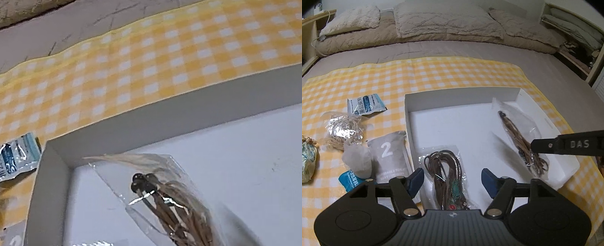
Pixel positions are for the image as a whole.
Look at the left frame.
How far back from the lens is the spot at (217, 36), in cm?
47.0 centimetres.
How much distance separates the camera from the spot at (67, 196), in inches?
13.8 inches.
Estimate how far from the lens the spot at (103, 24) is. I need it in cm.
64.5 centimetres.
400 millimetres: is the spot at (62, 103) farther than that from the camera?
Yes.
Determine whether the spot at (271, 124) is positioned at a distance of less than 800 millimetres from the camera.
Yes.
